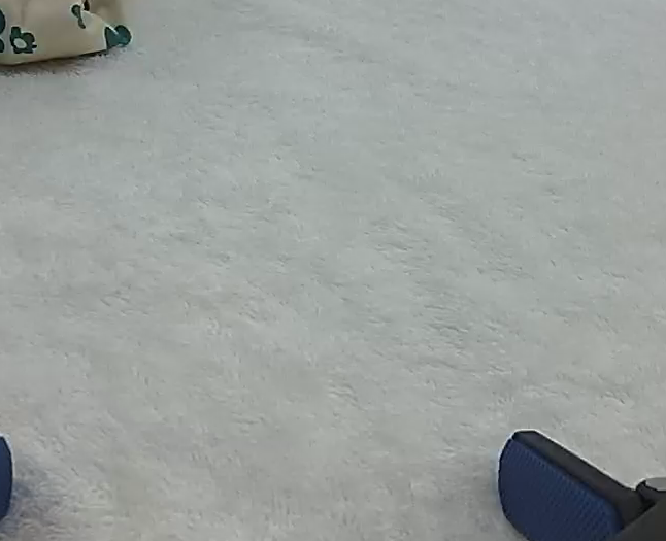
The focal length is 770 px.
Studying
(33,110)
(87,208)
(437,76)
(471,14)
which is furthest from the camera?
(471,14)

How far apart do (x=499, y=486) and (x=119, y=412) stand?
3.23 inches

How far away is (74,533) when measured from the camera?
137 mm

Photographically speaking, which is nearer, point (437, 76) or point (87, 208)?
point (87, 208)

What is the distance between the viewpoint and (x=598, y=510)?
3.96 inches

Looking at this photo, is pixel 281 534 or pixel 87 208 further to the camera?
pixel 87 208

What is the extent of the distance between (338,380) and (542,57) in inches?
8.48

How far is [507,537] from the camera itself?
0.472 ft

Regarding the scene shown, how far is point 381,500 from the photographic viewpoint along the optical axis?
0.489ft

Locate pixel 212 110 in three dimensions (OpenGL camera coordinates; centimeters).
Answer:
(-4.3, 5.7, -27.0)

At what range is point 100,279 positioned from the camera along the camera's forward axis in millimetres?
195

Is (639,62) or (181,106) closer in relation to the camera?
(181,106)

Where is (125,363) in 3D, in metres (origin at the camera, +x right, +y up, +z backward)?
(-0.048, -0.022, -0.173)

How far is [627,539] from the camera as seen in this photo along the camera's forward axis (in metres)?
0.080

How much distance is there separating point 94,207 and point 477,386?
0.402ft

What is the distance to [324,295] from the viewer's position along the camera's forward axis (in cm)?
19.7

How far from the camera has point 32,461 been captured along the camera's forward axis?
5.87 inches

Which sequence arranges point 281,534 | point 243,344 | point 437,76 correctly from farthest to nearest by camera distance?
point 437,76 → point 243,344 → point 281,534

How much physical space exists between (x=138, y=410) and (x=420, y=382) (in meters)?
0.063

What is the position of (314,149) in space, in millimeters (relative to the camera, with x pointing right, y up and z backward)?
(-6, 40, -251)

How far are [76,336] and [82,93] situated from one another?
13.3 cm

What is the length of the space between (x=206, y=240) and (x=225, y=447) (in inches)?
2.81

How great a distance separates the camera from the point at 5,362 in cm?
17.0
